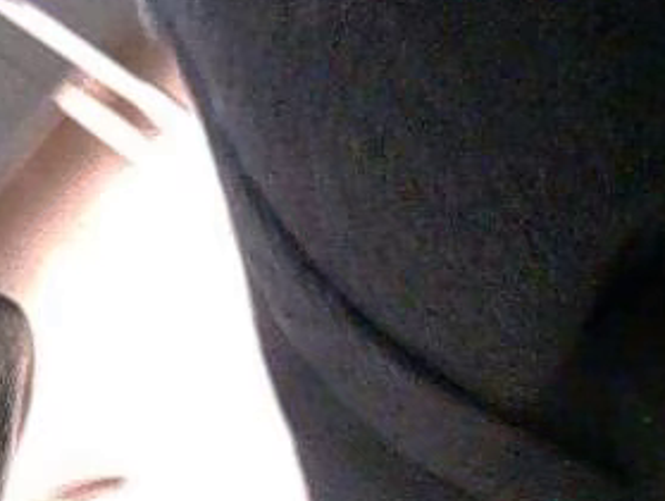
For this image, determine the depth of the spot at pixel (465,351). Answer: 88 mm
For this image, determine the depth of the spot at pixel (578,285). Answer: 81 mm
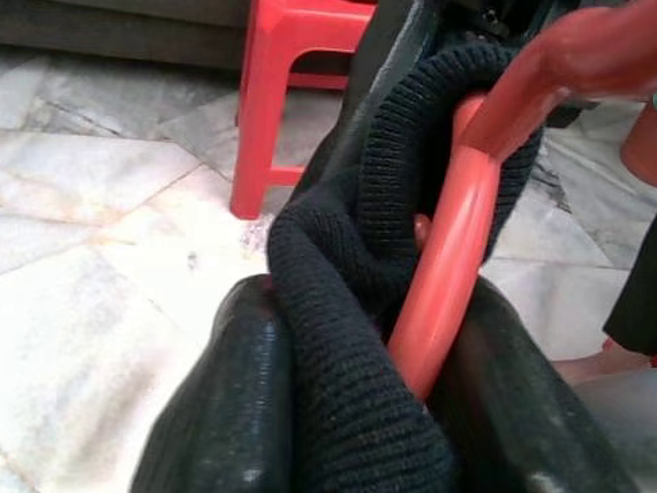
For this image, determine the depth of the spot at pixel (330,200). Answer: 95 mm
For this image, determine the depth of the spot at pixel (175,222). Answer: 998 mm
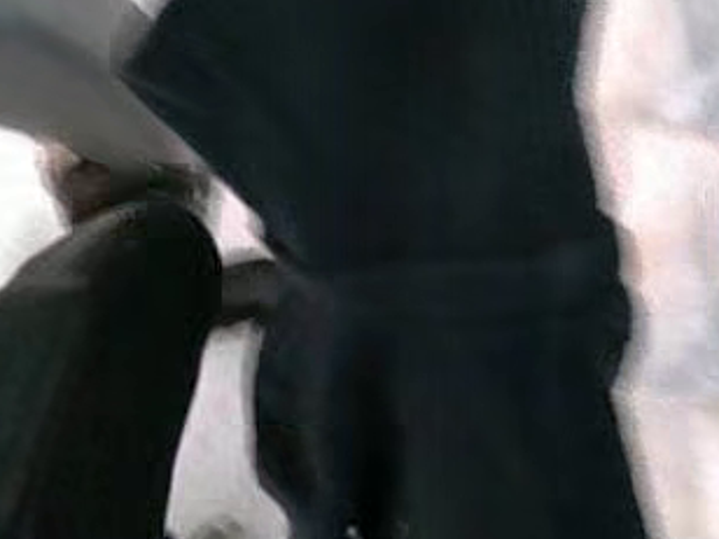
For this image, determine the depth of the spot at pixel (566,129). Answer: 98 mm
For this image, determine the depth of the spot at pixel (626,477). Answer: 101 mm
